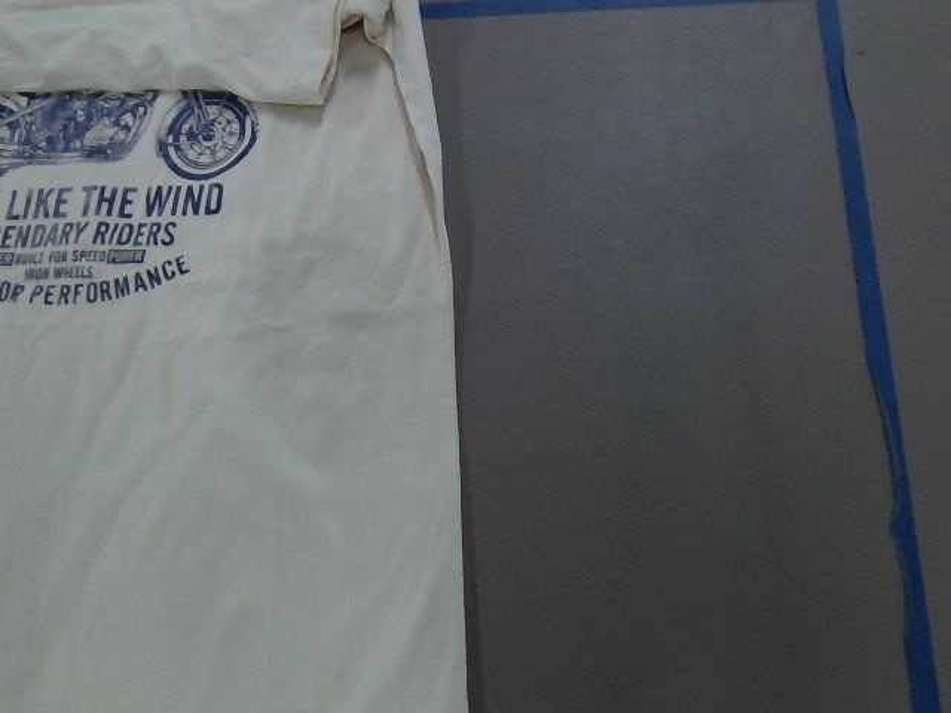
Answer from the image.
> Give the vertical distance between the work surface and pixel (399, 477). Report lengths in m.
0.000 m.
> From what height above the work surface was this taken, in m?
0.286 m.
